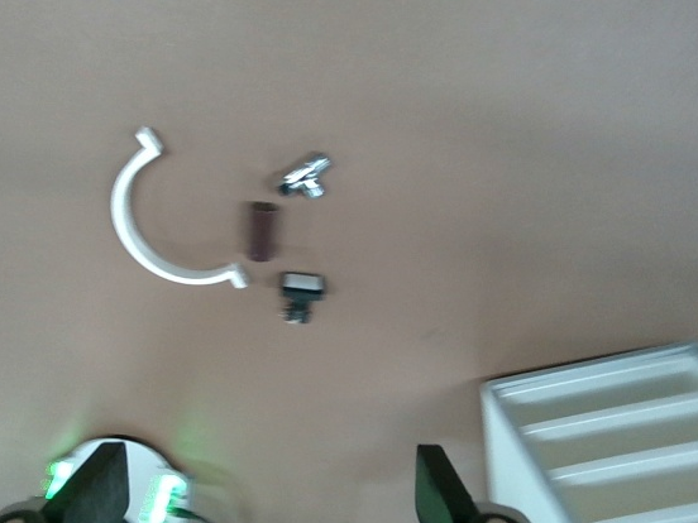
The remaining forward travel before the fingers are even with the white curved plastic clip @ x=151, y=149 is 348 mm.
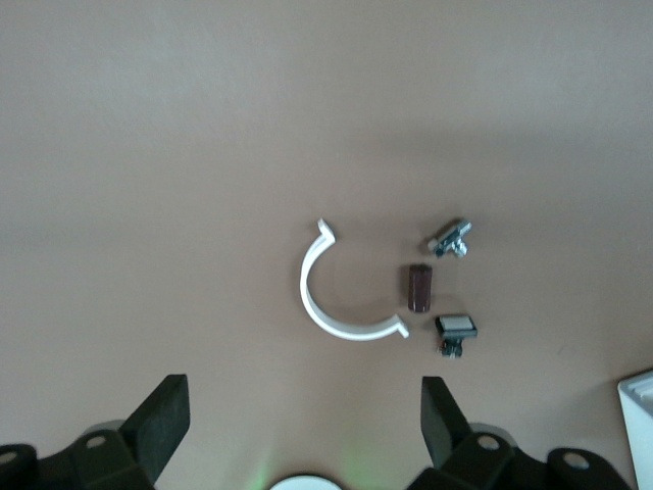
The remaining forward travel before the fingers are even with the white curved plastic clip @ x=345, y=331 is 376 mm.
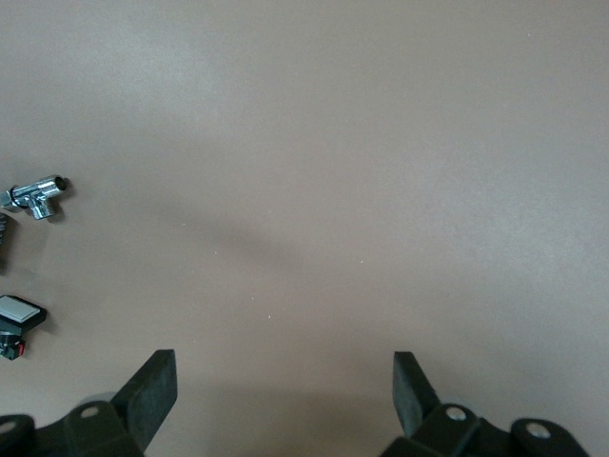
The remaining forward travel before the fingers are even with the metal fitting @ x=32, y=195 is 198 mm.
